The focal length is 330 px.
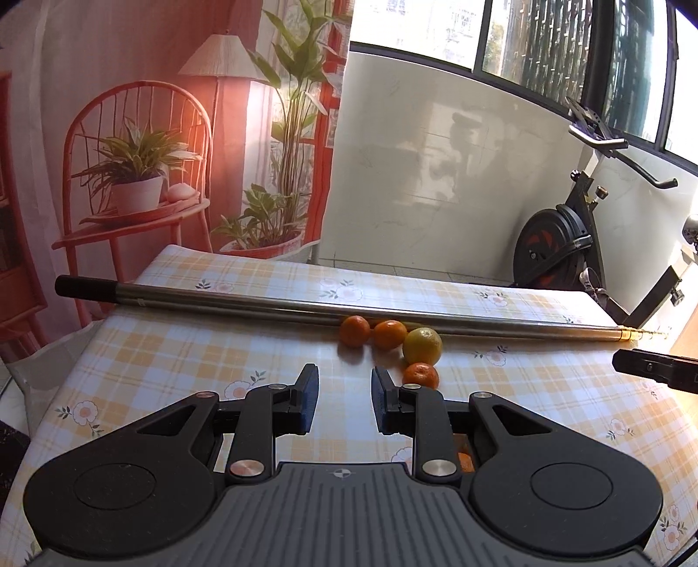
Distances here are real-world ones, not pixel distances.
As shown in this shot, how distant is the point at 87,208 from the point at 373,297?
0.695 m

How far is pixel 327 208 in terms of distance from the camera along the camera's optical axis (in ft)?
4.754

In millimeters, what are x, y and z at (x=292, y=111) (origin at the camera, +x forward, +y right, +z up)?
(906, -160, 579)

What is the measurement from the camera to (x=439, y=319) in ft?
1.367

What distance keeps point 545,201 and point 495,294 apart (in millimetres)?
1279

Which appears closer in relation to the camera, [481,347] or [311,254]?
[481,347]

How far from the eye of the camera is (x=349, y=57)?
1.079 metres

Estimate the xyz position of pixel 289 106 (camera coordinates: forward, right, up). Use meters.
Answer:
(0.888, -0.167, 0.589)

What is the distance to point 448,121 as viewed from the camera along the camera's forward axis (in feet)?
4.094

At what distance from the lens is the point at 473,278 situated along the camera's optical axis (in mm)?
1683

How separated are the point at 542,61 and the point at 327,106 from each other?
4.327ft

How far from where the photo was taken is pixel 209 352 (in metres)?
0.339

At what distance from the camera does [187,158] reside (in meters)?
0.735

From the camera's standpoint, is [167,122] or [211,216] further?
[211,216]

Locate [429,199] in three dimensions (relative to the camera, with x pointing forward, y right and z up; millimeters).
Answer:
(1458, 407, 453)

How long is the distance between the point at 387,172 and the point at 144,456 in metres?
1.457

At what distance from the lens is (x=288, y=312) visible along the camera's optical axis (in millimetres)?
394

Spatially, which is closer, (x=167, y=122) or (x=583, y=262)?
(x=167, y=122)

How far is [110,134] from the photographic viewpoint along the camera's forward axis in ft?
1.772

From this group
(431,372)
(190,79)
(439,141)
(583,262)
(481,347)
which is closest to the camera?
(431,372)

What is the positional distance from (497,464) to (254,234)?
106.4cm

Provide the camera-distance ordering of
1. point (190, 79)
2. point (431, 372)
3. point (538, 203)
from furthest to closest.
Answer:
point (538, 203) → point (190, 79) → point (431, 372)

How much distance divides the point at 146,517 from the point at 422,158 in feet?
4.948
